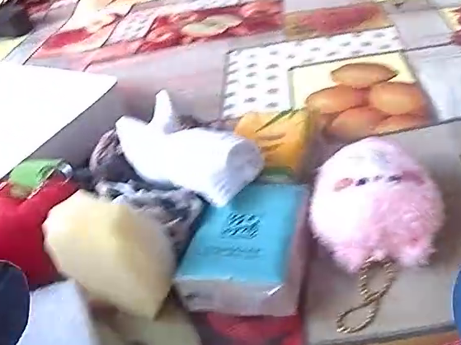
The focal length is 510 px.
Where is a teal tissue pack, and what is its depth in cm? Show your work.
Location: (246, 244)
Endpoints: (191, 240), (308, 249)
Span in the image = sqrt((308 - 191)^2 + (249 - 240)^2) = 117 px
Physical span ≈ 5.5 cm
Distance from the camera = focal length * physical span / span in the image = 510 * 5.5 / 117 = 24.0 cm
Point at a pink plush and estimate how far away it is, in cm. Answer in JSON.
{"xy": [374, 207], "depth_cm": 21.9}
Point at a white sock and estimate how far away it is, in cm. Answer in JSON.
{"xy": [198, 158], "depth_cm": 25.0}
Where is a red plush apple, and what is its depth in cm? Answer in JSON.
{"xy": [14, 216], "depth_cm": 25.3}
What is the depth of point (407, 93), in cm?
36.6
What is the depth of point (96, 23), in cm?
67.8
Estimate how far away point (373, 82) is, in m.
0.393
